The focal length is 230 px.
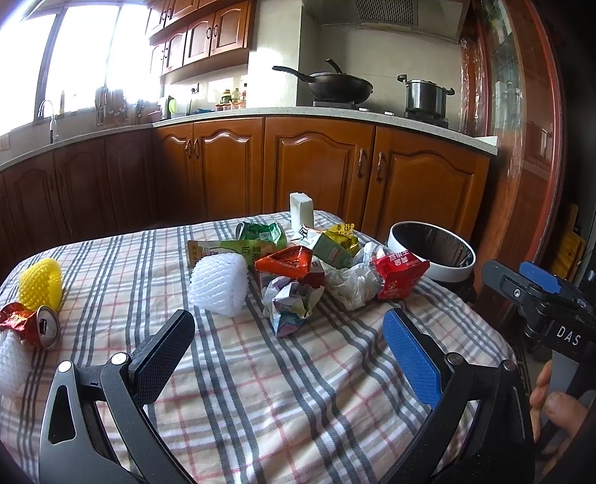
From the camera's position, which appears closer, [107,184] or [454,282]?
[454,282]

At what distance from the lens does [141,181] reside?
126.1 centimetres

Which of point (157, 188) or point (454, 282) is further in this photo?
point (157, 188)

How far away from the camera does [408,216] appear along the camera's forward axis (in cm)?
77.4

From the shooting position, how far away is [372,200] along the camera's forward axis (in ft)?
2.67

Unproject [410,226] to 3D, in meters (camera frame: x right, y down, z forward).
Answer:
(0.292, -0.044, 0.491)

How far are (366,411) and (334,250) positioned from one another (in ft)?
0.72

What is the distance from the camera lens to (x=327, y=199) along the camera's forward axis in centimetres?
90.0

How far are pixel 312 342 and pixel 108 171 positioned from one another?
1462mm

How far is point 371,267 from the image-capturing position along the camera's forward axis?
0.27 m

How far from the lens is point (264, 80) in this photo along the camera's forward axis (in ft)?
3.50

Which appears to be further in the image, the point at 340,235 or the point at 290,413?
the point at 340,235

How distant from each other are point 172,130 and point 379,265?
1.36 meters

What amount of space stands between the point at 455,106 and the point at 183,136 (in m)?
1.56

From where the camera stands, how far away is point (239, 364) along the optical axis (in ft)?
0.64

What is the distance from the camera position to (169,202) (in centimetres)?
136.7

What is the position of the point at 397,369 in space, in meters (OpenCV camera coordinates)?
(0.112, 0.126, 0.190)

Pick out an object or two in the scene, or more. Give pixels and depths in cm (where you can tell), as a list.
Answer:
- orange triangular wrapper (287, 261)
- bench (261, 391): 17.3 cm
- upright white plastic bottle (302, 209): 40.5 cm
